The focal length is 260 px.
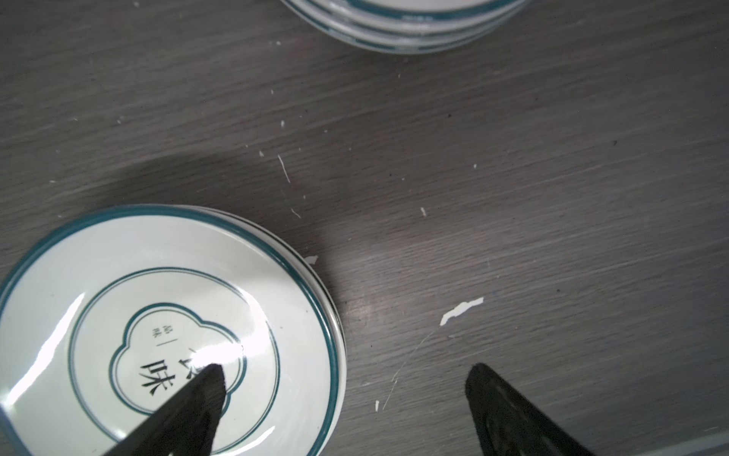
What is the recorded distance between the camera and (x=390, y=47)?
0.413 ft

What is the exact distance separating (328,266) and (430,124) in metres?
0.104

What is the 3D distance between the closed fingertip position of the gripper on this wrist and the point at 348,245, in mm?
80

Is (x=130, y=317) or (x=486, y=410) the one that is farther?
(x=130, y=317)

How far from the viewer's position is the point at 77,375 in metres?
0.133

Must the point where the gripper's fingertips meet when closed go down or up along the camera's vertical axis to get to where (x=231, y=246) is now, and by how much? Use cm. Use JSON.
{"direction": "up", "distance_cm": 4.4}

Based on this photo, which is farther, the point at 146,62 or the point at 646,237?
the point at 646,237

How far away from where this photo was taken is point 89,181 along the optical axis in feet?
0.488

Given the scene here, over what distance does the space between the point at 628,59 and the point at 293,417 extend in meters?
0.280

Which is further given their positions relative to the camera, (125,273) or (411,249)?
(411,249)

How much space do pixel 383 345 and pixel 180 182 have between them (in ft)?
0.530

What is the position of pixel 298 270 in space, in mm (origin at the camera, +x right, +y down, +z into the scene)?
(-26, 18, 125)

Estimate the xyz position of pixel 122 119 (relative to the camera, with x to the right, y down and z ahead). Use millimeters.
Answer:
(-129, -59, 145)

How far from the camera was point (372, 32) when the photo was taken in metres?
0.116

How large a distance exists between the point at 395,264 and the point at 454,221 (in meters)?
0.046

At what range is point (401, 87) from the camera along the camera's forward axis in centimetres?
15.0

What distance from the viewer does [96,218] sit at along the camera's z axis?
11.2 centimetres

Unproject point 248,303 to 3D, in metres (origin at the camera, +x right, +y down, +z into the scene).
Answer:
(-0.053, 0.036, 0.133)

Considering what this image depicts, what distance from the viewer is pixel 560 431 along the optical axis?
0.063 meters

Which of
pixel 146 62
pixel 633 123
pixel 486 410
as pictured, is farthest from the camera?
pixel 633 123

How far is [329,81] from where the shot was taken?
147 mm

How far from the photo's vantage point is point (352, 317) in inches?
6.79

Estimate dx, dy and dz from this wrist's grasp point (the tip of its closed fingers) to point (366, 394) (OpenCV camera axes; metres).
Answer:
(0.011, 0.059, 0.088)

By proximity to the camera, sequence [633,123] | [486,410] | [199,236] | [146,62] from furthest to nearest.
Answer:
[633,123] > [146,62] > [199,236] > [486,410]

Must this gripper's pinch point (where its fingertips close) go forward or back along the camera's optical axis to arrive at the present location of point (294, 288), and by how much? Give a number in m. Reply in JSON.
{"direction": "forward", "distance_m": 0.030}

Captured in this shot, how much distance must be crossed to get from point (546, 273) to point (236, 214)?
208 millimetres

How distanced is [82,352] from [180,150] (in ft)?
0.363
